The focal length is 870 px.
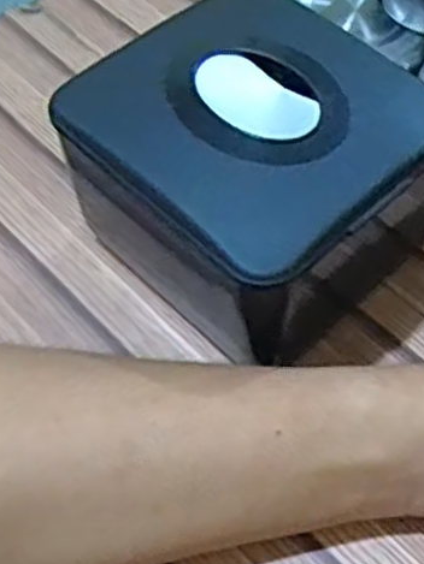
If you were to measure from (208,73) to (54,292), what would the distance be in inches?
4.86

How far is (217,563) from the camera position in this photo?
31.7 centimetres

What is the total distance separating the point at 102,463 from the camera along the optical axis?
0.288 m

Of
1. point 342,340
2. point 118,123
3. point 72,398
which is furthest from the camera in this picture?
point 342,340

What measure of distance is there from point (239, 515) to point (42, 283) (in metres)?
0.151

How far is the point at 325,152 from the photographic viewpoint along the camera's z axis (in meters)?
0.314

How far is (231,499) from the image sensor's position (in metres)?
0.294

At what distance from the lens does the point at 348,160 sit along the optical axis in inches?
12.22

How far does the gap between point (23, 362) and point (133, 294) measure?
0.088 meters

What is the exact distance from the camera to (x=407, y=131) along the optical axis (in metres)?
0.320

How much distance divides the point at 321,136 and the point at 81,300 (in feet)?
0.445

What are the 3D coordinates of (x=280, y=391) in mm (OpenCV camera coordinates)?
(24, 37, 301)

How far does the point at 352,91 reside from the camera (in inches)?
13.03

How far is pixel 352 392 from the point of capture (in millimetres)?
299

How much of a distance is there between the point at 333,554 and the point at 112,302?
142 millimetres

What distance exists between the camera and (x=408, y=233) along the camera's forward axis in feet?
1.296

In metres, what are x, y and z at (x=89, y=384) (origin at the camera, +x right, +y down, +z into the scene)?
(-0.040, 0.034, 0.301)

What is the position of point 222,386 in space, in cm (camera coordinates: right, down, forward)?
(0.4, 3.6, 30.4)

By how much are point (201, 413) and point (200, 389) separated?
1.0cm

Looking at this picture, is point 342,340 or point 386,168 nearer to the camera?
point 386,168

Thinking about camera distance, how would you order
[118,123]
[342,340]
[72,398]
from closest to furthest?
[72,398] → [118,123] → [342,340]

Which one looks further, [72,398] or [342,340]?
[342,340]
